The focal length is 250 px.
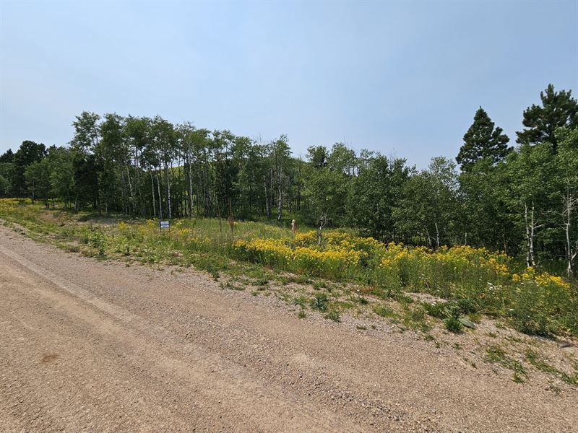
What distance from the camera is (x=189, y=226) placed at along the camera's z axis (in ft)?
66.2

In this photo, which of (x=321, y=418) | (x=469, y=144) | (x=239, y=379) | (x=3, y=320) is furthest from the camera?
(x=469, y=144)

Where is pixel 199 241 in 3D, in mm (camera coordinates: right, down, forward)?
(-4290, 1198, 11789)

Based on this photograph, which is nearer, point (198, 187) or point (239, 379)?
point (239, 379)

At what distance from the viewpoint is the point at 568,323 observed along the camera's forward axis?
4.61 meters

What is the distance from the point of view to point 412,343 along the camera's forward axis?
4.01m

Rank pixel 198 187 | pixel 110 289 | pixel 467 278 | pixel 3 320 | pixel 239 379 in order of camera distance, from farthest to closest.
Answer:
pixel 198 187 → pixel 467 278 → pixel 110 289 → pixel 3 320 → pixel 239 379

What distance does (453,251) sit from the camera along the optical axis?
1009 cm

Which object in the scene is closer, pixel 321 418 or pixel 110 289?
pixel 321 418

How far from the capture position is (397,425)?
2.49 metres

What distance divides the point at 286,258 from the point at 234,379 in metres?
5.70

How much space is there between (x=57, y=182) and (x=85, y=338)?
36.3 metres

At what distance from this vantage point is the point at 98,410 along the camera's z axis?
2596mm

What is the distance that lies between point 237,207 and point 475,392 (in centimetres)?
3495

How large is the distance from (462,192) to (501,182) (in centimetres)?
222

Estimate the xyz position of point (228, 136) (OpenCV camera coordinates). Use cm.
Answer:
(-907, -1201, 3688)

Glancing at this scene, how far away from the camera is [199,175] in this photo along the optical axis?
122 feet

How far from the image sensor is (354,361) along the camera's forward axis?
3.50 meters

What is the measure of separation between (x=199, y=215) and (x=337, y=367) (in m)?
34.7

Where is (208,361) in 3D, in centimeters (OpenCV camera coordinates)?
(-114, 205, 346)

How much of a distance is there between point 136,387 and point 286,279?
4724 millimetres

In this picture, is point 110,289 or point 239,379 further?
point 110,289

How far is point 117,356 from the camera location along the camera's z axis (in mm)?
3525
